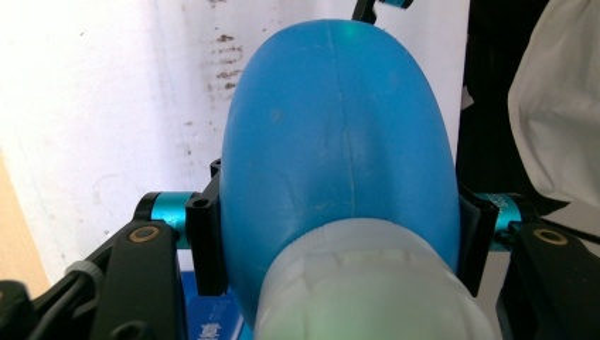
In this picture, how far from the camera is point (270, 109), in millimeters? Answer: 77
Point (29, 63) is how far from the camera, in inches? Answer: 12.2
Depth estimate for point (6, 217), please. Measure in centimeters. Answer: 38.3
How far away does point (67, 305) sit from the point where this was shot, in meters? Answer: 0.063
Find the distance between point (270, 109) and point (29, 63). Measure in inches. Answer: 14.5
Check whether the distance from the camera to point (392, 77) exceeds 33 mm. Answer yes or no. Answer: yes
